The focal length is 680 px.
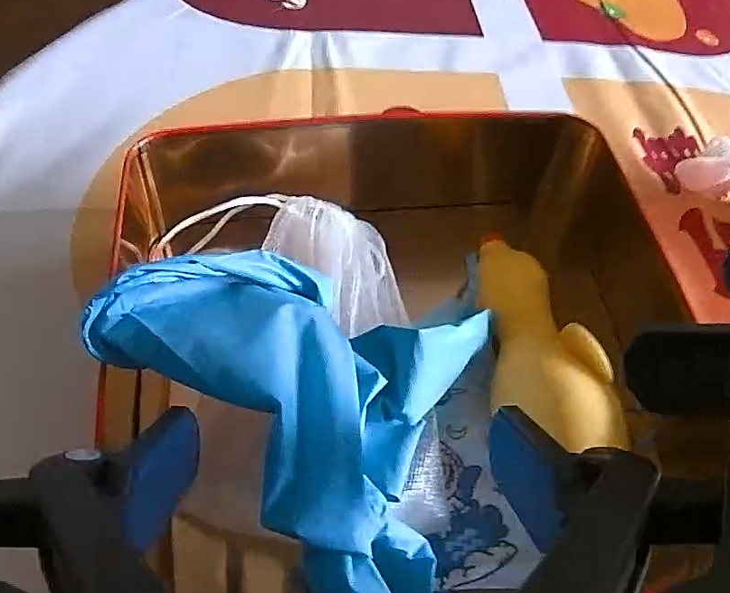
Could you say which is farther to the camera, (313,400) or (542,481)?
(313,400)

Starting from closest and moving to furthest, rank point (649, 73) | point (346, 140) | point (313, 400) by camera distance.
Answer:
point (313, 400)
point (346, 140)
point (649, 73)

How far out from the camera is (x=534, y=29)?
412 millimetres

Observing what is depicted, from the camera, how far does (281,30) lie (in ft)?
1.284

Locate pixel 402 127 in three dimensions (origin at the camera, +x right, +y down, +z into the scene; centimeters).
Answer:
(1.5, -6.5, 25.4)

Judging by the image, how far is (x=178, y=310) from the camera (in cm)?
17.6

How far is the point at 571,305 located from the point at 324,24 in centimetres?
24.1

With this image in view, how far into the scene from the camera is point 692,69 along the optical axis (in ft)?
1.317

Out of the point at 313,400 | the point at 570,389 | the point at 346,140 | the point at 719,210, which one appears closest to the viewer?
the point at 313,400

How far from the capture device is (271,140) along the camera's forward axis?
0.250m

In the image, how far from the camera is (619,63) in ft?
1.300

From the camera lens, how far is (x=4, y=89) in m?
0.351

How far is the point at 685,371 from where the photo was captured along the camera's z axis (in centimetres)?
13.0

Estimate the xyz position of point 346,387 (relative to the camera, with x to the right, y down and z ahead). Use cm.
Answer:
(-0.5, 2.4, 17.8)

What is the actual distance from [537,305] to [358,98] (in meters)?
0.173

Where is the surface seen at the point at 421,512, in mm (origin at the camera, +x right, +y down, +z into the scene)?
(17, 65, 198)

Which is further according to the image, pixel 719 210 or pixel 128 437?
pixel 719 210

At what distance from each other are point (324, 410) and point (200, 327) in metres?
0.039

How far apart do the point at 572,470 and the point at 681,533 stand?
2.8cm

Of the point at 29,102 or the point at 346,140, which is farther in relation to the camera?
the point at 29,102

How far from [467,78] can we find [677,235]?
0.149 metres

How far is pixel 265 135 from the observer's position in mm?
247

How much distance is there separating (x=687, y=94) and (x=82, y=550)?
0.423 metres
